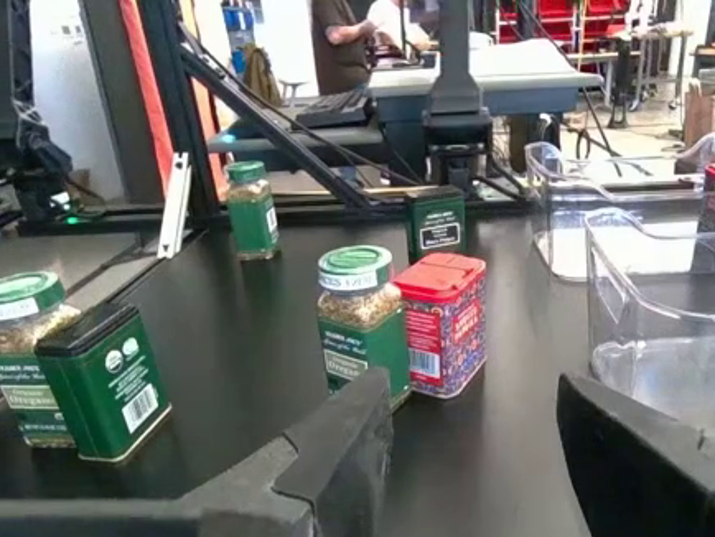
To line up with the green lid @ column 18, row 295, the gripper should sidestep left.
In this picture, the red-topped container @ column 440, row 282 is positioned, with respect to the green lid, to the right.
